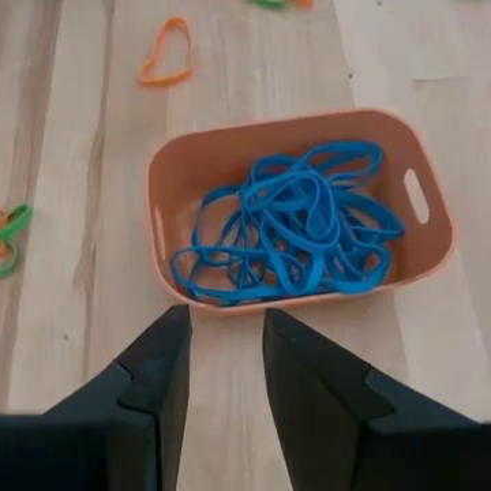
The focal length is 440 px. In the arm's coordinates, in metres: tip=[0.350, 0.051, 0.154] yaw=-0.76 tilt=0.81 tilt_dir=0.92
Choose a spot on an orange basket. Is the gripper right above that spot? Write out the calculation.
Orange basket: at (293, 127)
Spot straight below the gripper: (238, 398)
Offset right in the image ≈ 0.039 m
Offset up in the image ≈ 0.145 m
Image right, in the arm's axes = (cos(yaw), sin(yaw)) = (cos(-0.76), sin(-0.76)) = (0.725, -0.689)
Image up, in the arm's axes = (-sin(yaw), cos(yaw)) = (0.689, 0.725)
Move = offset right × image right + offset up × image up = 0.039 × (0.725, -0.689) + 0.145 × (0.689, 0.725) = (0.128, 0.078) m
Goal = tip + move = (0.350, 0.051) + (0.128, 0.078) = (0.478, 0.129) m
Length of the move = √(0.128² + 0.078²) = 0.150 m
Lined up (within 0.02 m)? 0.150 ≥ 0.02, so no
